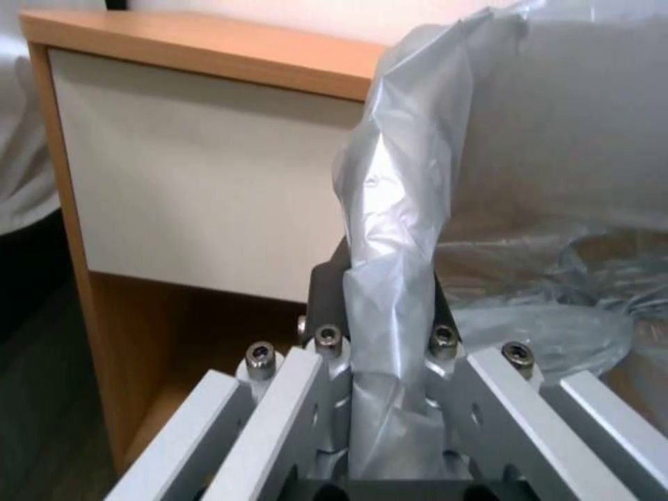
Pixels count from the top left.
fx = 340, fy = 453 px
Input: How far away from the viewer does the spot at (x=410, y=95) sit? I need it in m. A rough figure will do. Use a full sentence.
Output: In this image, the depth of the spot at (x=410, y=95) is roughly 0.12 meters.
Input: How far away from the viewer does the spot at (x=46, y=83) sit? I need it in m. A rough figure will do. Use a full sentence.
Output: In this image, the depth of the spot at (x=46, y=83) is roughly 0.25 meters.
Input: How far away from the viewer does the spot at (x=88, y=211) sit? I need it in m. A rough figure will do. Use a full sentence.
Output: In this image, the depth of the spot at (x=88, y=211) is roughly 0.29 meters.
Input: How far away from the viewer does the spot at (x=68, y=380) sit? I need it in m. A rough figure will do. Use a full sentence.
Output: In this image, the depth of the spot at (x=68, y=380) is roughly 0.50 meters.
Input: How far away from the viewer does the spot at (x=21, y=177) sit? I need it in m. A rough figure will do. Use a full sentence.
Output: In this image, the depth of the spot at (x=21, y=177) is roughly 0.32 meters.
